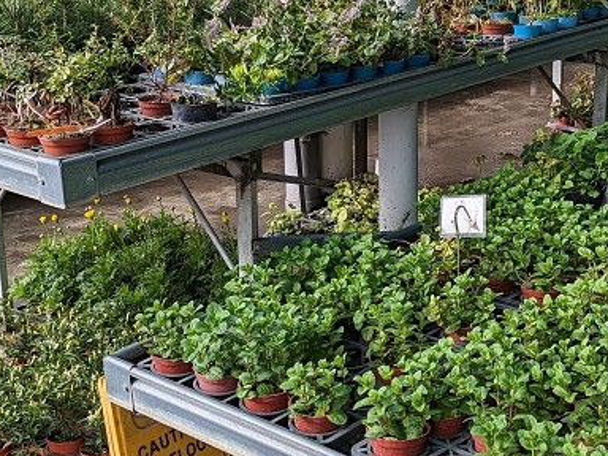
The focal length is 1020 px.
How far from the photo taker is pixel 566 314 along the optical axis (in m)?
2.41

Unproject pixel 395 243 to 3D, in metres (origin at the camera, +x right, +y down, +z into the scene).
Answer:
(0.27, 0.04, 3.06)

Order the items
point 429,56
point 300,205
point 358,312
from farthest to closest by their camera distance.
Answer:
point 300,205
point 429,56
point 358,312

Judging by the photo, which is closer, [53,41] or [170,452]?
[170,452]

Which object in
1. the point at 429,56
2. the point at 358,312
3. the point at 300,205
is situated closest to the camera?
the point at 358,312

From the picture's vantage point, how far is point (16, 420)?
3.12m

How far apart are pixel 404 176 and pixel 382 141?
0.57 ft

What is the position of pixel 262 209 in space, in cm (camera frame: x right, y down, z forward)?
(-23, -11, 587)

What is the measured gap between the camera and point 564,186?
10.8 ft

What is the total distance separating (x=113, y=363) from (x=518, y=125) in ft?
18.0

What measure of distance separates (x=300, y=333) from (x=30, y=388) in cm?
114

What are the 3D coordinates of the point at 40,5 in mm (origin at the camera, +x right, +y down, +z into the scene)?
(-1040, -884, 4044)

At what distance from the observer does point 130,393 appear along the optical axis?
2535mm

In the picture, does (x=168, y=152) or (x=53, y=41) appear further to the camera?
(x=53, y=41)

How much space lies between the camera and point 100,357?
3.37 m

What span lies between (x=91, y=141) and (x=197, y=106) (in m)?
0.36

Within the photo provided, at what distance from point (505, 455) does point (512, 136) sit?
5.56 m

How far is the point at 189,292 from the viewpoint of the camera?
3.66 meters

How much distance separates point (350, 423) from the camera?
2.26m

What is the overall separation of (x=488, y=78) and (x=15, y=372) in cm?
199

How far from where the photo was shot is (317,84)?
10.9ft

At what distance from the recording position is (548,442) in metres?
1.91
